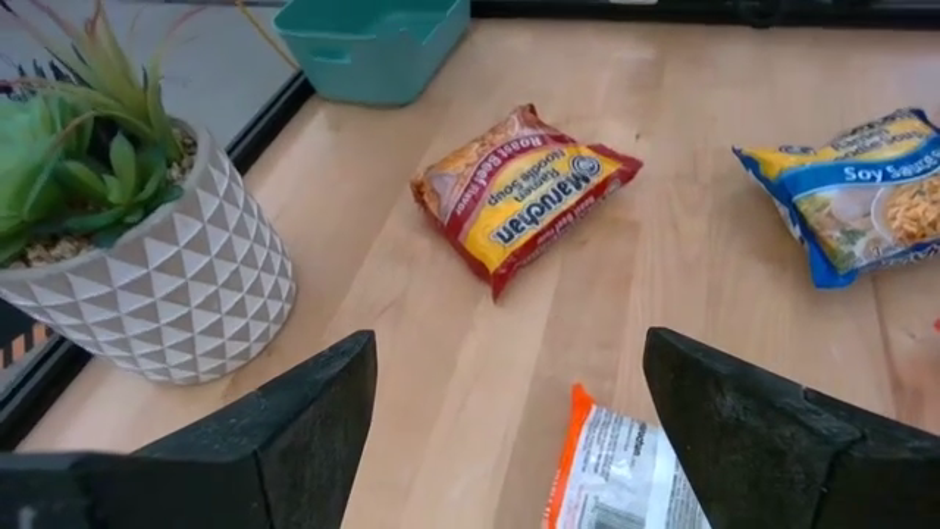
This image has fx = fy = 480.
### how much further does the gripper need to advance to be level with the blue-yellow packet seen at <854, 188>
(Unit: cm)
Roughly 18.6 centimeters

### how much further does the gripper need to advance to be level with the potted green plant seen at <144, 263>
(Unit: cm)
Roughly 11.4 centimeters

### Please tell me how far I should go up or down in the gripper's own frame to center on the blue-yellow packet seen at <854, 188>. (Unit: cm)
Up: 0.4 centimeters

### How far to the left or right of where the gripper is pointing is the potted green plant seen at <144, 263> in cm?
Left: 16.6 centimeters

